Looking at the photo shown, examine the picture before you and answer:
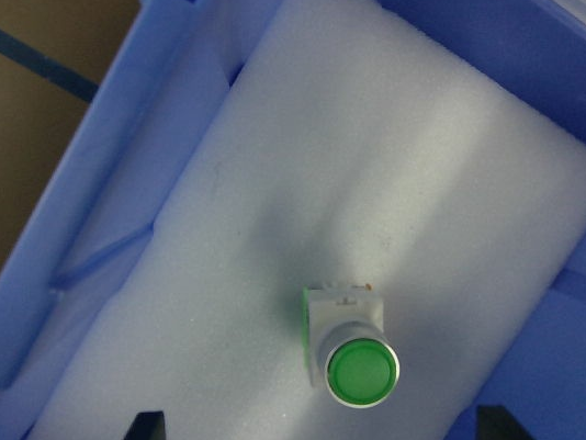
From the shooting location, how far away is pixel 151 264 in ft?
0.84

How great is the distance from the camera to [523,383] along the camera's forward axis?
0.26m

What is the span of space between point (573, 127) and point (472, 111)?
0.168 feet

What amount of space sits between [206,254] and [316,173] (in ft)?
0.23

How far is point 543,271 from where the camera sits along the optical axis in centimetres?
27.3

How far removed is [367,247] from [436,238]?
0.120 ft

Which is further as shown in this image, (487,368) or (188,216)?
(487,368)

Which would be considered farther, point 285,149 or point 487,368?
point 487,368

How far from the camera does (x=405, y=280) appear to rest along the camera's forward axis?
10.54 inches

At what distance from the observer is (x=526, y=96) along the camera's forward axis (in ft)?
0.84

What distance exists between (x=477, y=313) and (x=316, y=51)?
16.0 centimetres

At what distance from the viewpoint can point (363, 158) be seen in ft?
0.85

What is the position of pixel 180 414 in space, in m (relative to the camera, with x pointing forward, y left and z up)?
(0.266, 0.060, -0.103)

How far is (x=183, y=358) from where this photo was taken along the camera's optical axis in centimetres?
26.3

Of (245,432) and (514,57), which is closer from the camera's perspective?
(514,57)

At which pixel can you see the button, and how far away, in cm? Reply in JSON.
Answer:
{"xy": [350, 356], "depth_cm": 20.0}

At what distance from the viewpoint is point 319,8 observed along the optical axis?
0.25 meters

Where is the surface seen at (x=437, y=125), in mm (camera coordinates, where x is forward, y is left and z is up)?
(259, -73, 48)
